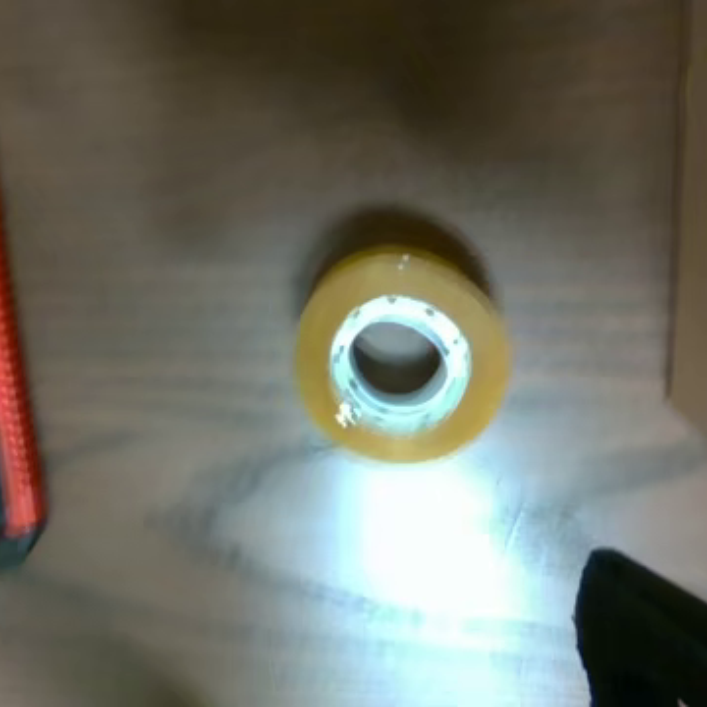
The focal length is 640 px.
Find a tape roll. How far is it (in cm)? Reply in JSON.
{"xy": [393, 285], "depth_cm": 15.8}
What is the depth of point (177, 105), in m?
0.17
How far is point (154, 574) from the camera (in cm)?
21.5
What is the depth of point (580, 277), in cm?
16.9
